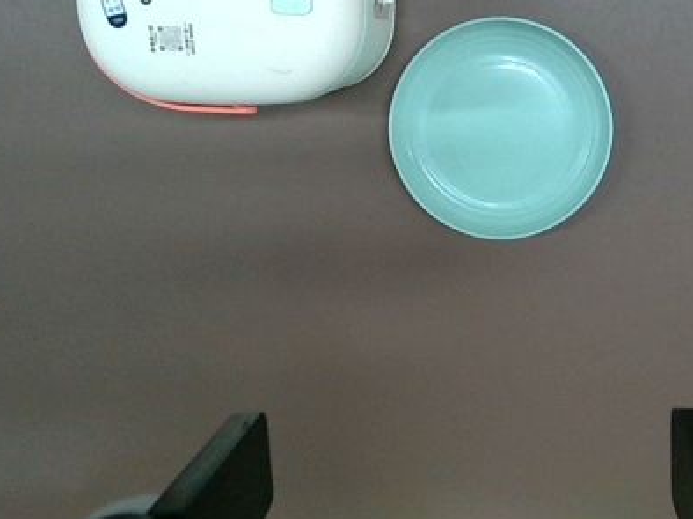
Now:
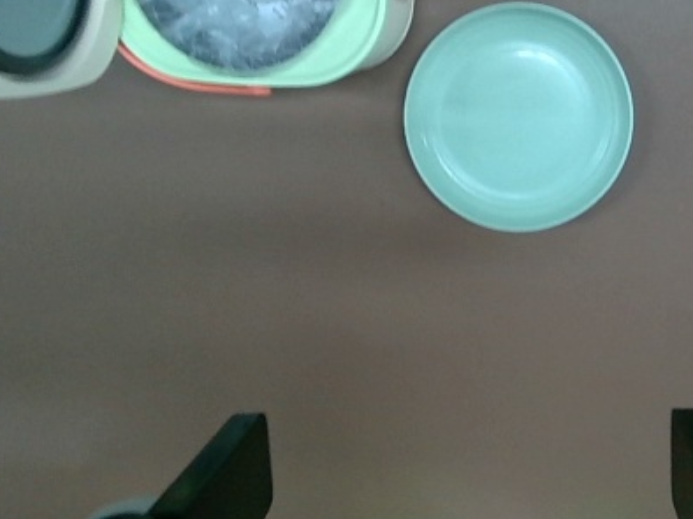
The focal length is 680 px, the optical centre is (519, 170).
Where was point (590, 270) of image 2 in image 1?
[577, 275]
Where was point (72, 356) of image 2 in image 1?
[68, 381]
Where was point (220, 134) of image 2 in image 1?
[209, 155]
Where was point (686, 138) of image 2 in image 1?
[665, 142]
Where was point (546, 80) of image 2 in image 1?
[526, 90]
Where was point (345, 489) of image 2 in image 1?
[343, 504]
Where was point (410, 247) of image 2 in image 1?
[400, 259]
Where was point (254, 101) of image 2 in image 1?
[238, 119]
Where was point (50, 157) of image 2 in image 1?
[41, 184]
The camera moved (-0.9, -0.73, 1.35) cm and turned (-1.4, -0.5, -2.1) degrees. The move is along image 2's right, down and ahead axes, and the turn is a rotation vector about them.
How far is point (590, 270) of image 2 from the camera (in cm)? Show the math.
Match in image 1: (577, 275)
Lens distortion: small
Corrected for the turn = (577, 275) rotated by (1.4, 0.5, 2.1) degrees = (579, 260)
Shift in x = 579 − 590 = -11 px
Pixels from centre = 579 − 519 = 60 px
Depth = (focal length × move right − pixels from centre × move ahead) / shift = (680 × (-0.9) − 60 × 1.35) / (-11) = (-612 − 81) / (-11) = -693 / (-11) = 63.0 cm
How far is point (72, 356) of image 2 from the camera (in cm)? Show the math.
Match in image 1: (68, 381)
Lens distortion: small
Corrected for the turn = (68, 381) rotated by (1.4, 0.5, 2.1) degrees = (73, 345)
Shift in y = 345 − 356 = -11 px
Pixels from centre = 345 − 170 = 175 px
Depth = (focal length × move down − pixels from centre × move ahead) / shift = (680 × (-0.73) − 175 × 1.35) / (-11) = (-496.4 − 236.25) / (-11) = -732.65 / (-11) = 66.6 cm
